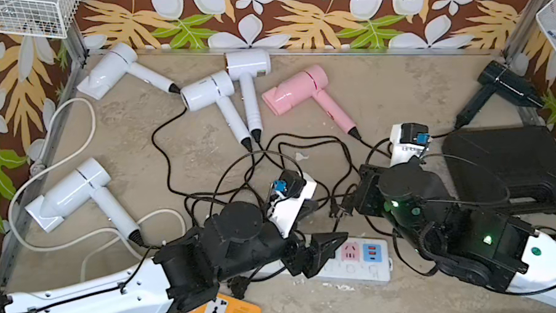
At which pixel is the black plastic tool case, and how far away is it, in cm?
(510, 172), 93.1 cm
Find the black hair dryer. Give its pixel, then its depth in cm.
(497, 76), 111.0 cm
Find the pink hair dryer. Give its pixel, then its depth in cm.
(308, 84), 109.4 cm
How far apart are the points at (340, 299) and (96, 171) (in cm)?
54.9
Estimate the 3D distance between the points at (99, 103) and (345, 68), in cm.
63.4
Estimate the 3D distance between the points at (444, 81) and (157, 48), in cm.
78.3
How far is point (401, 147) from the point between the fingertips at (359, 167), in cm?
11.0
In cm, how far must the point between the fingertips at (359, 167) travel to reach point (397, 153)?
11.0
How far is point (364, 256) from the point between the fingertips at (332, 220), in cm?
18.3
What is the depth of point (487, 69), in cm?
112.9
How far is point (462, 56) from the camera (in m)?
1.252
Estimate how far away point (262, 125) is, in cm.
105.8
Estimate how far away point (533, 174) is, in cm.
93.1
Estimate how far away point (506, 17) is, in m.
1.189
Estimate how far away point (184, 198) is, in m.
0.955
